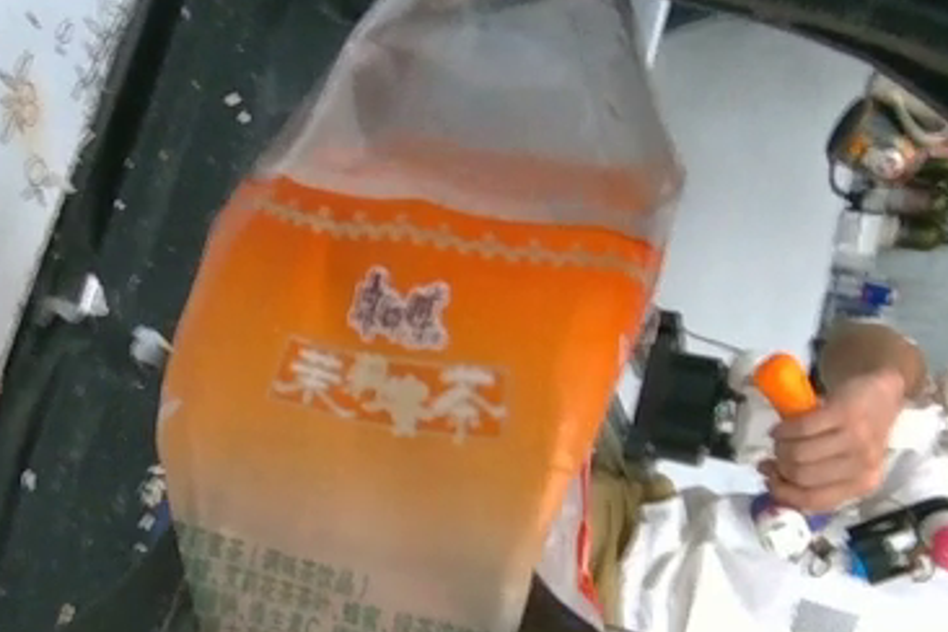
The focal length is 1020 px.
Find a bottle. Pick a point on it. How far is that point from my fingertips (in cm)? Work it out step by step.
Where the fingertips would meet: pixel (346, 528), depth ~ 14.9 cm
Bottle: pixel (413, 317), depth ~ 10.1 cm
Forward = object depth - fingertip depth = 10.1 - 14.9 = -4.8 cm
Right of the fingertips ~ 0.7 cm
Down from the fingertips ~ -2.7 cm
Straight-line distance = sqrt(forward**2 + right**2 + down**2) = sqrt((-4.8)**2 + 0.7**2 + (-2.7)**2) = 5.6 cm
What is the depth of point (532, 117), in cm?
11.0
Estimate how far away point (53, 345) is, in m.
0.248
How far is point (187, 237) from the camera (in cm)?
28.6
